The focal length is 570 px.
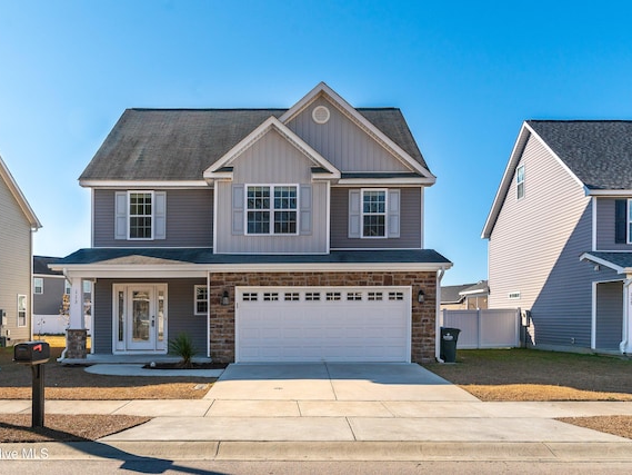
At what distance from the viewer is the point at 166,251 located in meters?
17.9

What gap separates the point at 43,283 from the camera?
38.8 meters

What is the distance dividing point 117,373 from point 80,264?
3.75m

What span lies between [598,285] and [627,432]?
1240cm

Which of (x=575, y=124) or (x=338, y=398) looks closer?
(x=338, y=398)

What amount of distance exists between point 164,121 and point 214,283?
8.55 m

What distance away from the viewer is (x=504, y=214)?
2689cm

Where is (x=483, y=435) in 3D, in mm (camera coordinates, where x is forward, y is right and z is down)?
(8020, 2338, 2758)

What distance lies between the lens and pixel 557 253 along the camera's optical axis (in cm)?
2201

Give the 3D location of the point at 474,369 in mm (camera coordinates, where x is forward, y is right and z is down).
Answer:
(14980, 4137, 3446)

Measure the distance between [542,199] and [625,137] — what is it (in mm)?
3856

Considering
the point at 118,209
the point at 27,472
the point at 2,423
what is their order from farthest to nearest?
the point at 118,209 > the point at 2,423 > the point at 27,472

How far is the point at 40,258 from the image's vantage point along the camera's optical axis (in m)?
40.2

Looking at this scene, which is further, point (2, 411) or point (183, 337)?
point (183, 337)

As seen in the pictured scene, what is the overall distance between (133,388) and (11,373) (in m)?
4.33

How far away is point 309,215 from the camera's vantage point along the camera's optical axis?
17.3 m

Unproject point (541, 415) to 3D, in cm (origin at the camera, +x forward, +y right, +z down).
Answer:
(945, 370, 292)

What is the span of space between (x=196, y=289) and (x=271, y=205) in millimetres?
3839

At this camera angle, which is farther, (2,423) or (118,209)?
(118,209)

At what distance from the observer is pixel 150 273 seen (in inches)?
634

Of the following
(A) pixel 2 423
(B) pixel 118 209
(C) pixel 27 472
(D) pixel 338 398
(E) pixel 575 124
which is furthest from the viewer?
(E) pixel 575 124

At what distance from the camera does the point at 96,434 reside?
7.74m

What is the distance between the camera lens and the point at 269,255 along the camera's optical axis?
1704 centimetres
